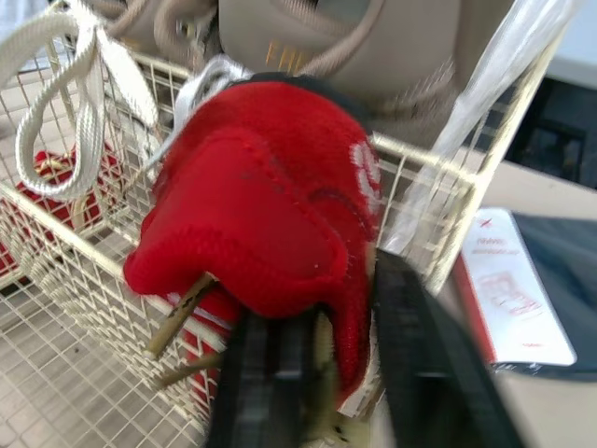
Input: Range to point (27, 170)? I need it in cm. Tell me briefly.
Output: 14.1 centimetres or so.
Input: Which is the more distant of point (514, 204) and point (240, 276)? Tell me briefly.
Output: Point (514, 204).
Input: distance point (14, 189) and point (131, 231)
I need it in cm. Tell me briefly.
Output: I get 16.4 centimetres.
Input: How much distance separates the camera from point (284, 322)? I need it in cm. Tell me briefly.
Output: I'd say 6.7 centimetres.
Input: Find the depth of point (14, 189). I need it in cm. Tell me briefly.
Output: The camera is 14.0 centimetres from point (14, 189).
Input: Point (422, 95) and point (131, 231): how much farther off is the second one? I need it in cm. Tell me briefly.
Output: That's about 19.6 centimetres.
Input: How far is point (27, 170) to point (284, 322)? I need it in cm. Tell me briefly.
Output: I'd say 13.2 centimetres.
